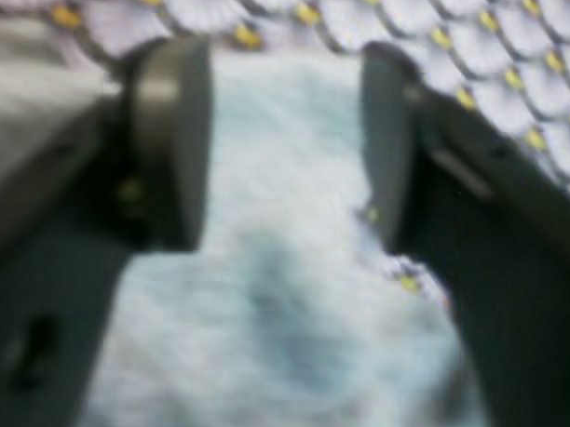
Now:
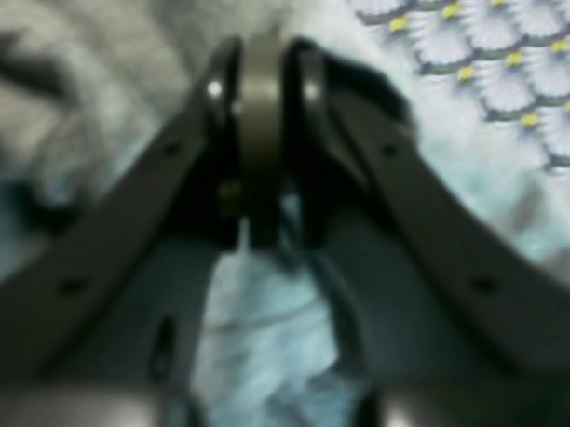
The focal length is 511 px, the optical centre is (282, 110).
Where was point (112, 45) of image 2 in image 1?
out of view
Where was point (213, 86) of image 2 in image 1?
moved
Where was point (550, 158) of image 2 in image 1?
hidden
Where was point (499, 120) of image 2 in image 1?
hidden
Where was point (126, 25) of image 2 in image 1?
out of view
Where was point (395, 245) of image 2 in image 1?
on the gripper
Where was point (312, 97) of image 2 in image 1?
moved
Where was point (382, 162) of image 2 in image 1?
on the gripper
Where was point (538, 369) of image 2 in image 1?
on the gripper
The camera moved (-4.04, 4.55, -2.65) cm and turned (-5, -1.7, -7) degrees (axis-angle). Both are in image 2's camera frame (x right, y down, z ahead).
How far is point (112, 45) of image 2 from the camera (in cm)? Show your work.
In image 1: out of view, so can't triangulate
Estimated depth ≈ 15.2 cm
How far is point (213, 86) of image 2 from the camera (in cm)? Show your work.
In image 1: it moved, so can't triangulate
Estimated depth ≈ 9.6 cm
